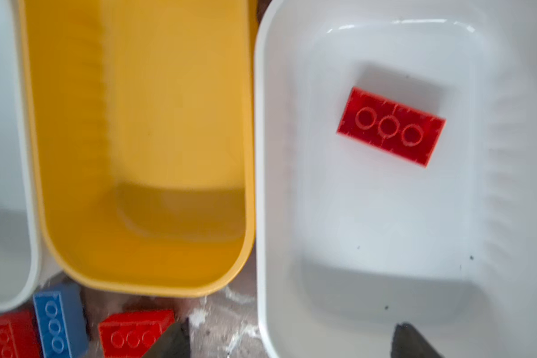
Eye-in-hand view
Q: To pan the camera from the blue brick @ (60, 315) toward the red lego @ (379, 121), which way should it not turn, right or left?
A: left
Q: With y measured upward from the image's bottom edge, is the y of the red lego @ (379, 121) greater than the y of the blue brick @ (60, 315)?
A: yes
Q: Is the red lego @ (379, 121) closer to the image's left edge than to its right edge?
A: no
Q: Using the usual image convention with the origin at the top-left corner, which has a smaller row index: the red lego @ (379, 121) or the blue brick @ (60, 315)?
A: the red lego
